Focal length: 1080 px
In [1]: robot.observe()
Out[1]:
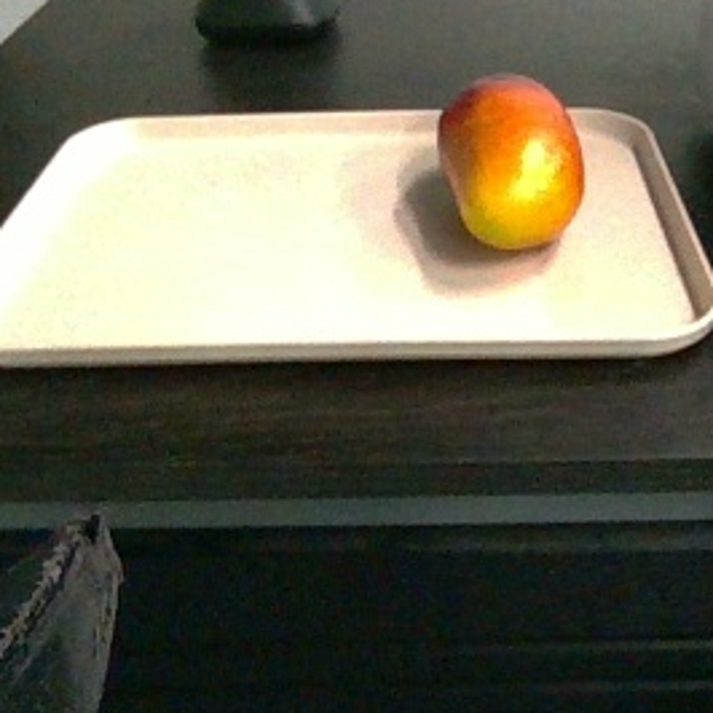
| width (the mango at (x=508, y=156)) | 2.3 inches. |
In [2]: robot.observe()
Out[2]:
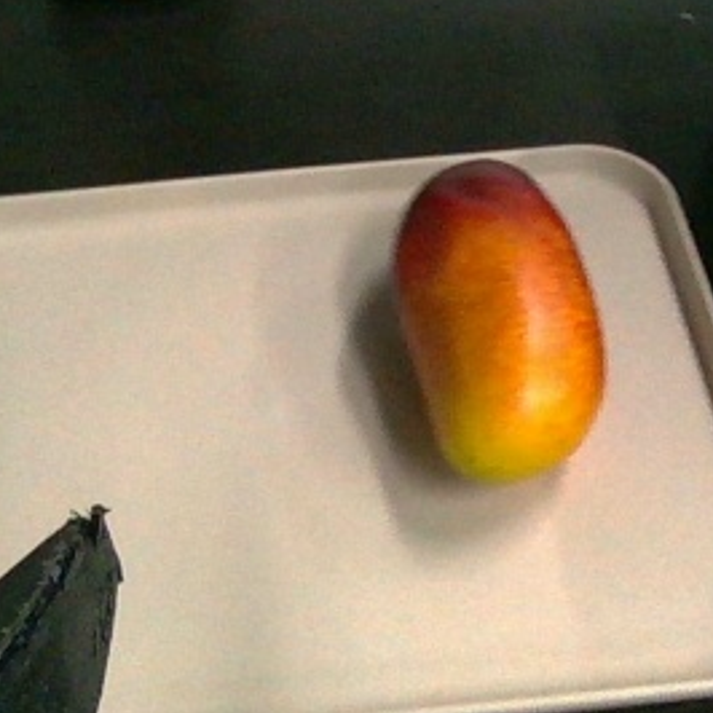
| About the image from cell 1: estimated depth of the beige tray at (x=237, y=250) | 18.7 inches. |
